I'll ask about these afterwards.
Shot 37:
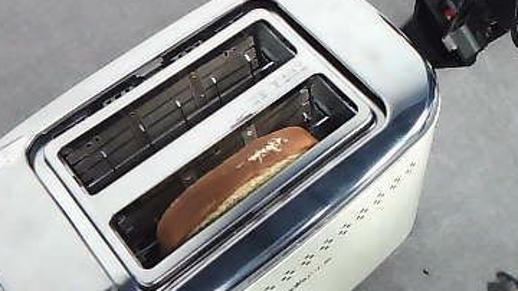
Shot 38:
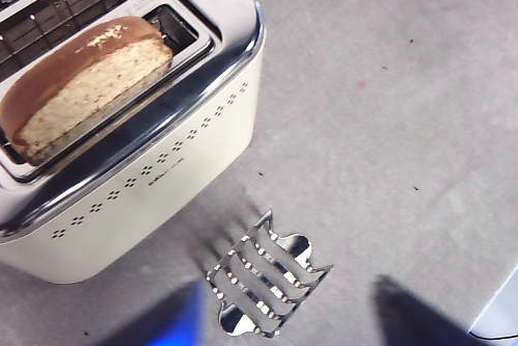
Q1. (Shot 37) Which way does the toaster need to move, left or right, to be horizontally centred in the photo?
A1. Right.

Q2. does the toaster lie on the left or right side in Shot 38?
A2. Left.

